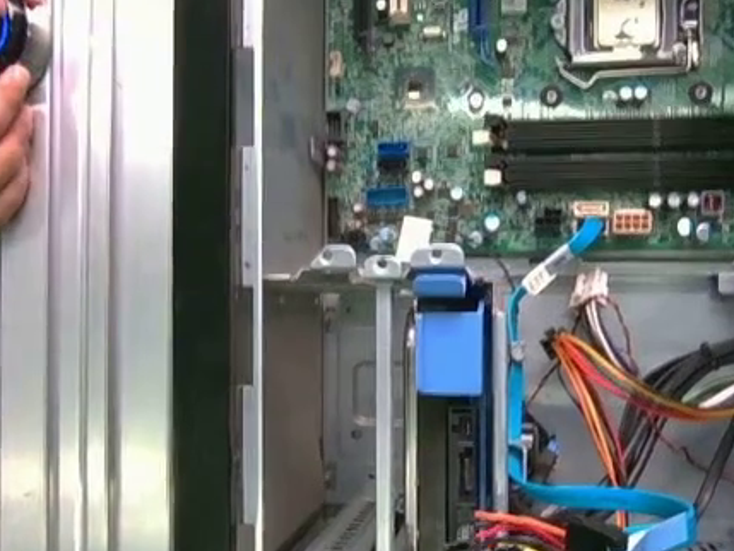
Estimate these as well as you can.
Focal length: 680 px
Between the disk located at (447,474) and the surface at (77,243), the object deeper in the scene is the surface at (77,243).
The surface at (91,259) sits 43 centimetres from the camera.
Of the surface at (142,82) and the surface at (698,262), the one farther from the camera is the surface at (142,82).
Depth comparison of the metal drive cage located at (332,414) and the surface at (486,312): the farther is the metal drive cage located at (332,414).
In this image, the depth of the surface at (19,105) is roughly 42 centimetres.
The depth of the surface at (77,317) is 43 centimetres.
